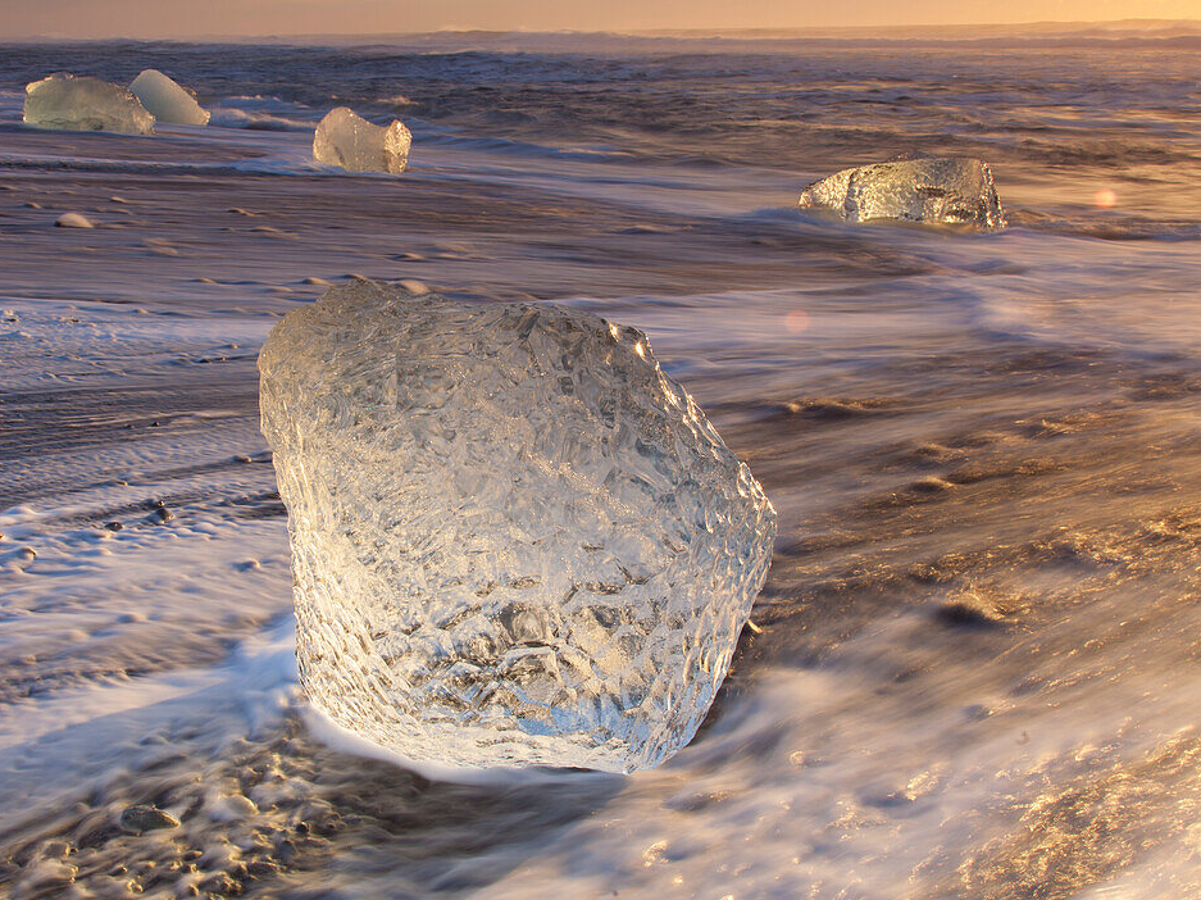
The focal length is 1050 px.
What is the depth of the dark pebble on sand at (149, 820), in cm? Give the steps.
Endpoints: (120, 827), (175, 817)
True size ≈ 7.5 cm
Apparent size = √((175 − 120)² + (827 − 817)²) = 56 px
Distance from the camera = focal length × true size / apparent size = 1050 × 7.5 / 56 = 140.6 cm
